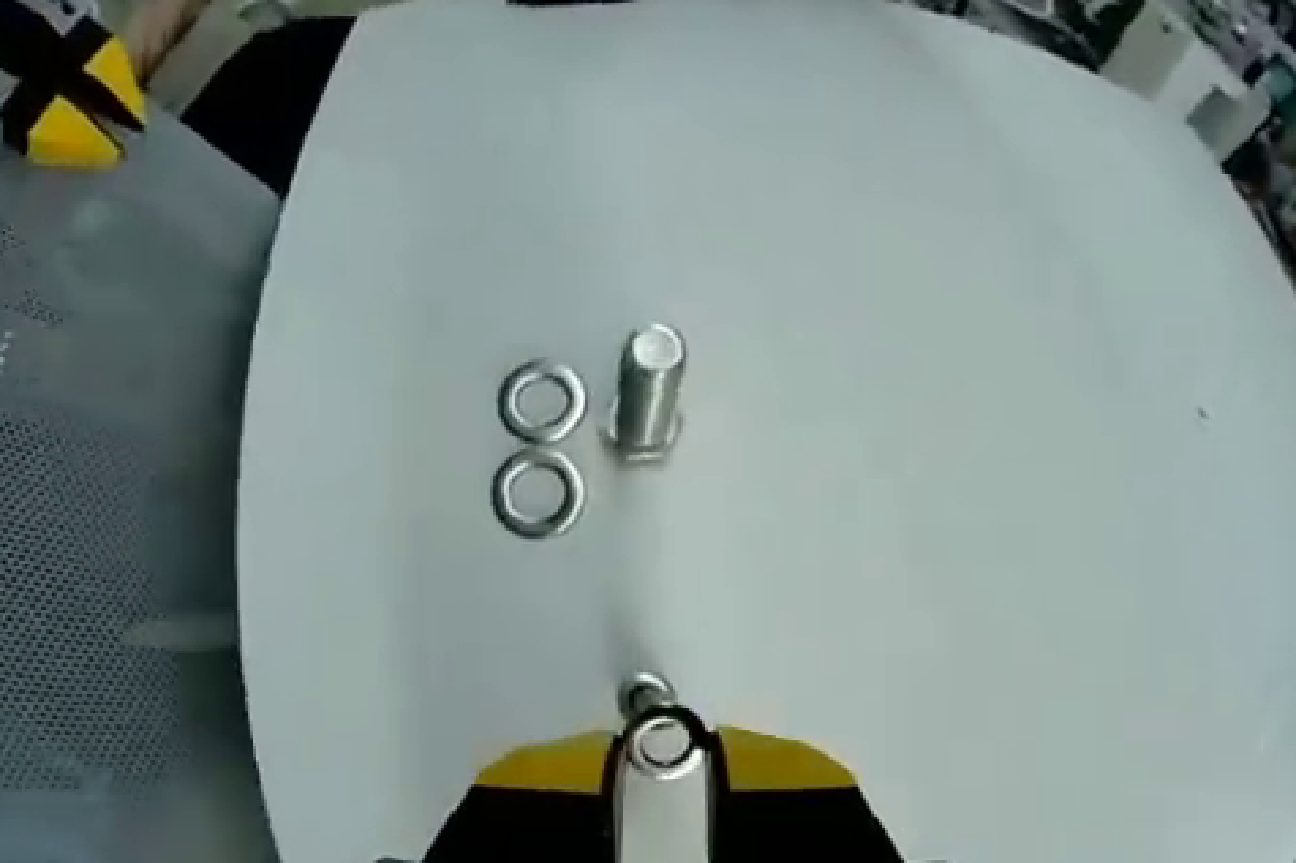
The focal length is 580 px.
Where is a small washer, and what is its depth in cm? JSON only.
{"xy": [537, 371], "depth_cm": 23.5}
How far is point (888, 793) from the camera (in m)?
0.193
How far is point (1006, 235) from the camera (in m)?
0.293
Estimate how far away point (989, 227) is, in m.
0.294
